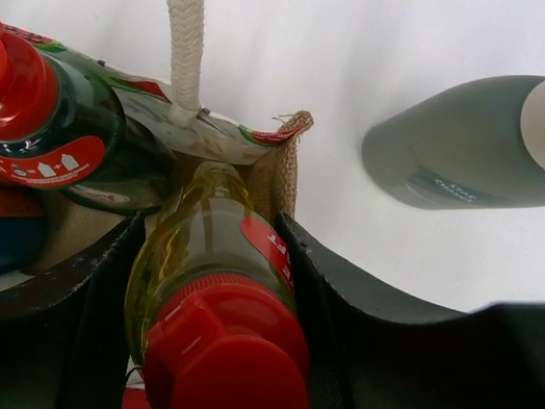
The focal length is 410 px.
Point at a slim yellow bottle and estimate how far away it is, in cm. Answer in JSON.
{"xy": [210, 296], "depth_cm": 7.8}
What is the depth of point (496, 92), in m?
0.19
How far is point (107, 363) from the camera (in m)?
0.09
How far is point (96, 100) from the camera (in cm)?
14.4
